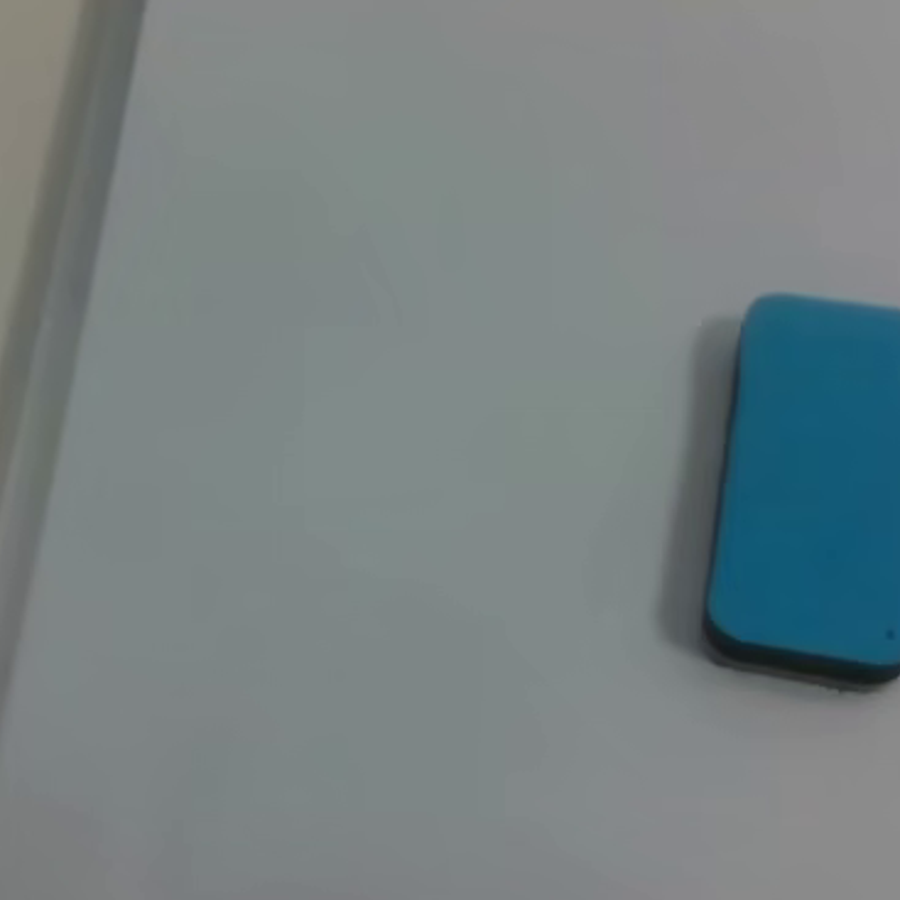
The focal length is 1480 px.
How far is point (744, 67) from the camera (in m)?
0.461
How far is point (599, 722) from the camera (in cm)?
38.8
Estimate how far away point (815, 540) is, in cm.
39.0
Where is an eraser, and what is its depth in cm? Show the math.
Position in the image: (820, 484)
Edge pixels: (804, 676), (850, 301)
Span in pixels = √((850 - 804)² + (676 - 301)²) = 378 px
True span ≈ 10.7 cm
Distance = focal length · true span / span in pixels = 1480 · 10.7 / 378 = 41.9 cm
